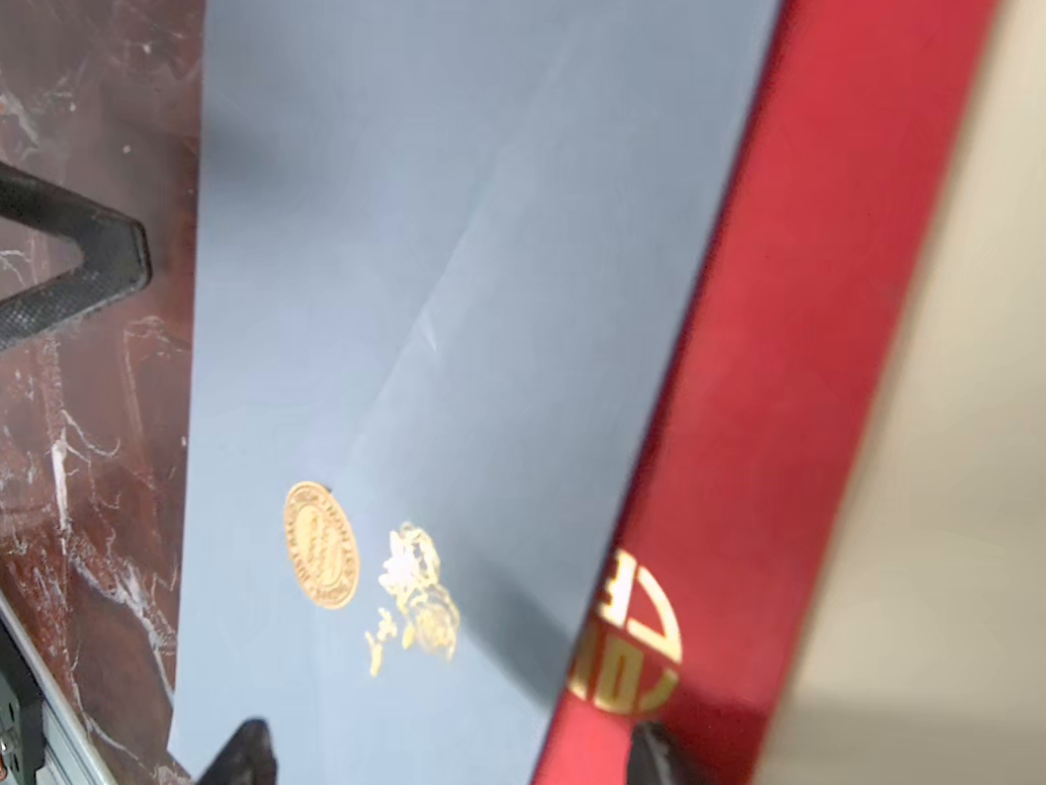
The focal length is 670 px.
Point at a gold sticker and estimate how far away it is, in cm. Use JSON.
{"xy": [609, 677], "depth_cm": 9.8}
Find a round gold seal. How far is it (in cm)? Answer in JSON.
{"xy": [325, 558], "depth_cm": 13.9}
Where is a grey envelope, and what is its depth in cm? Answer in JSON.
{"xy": [483, 43], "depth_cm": 9.3}
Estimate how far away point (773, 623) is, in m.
0.080
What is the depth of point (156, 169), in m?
0.160
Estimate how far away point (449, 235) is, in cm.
10.3
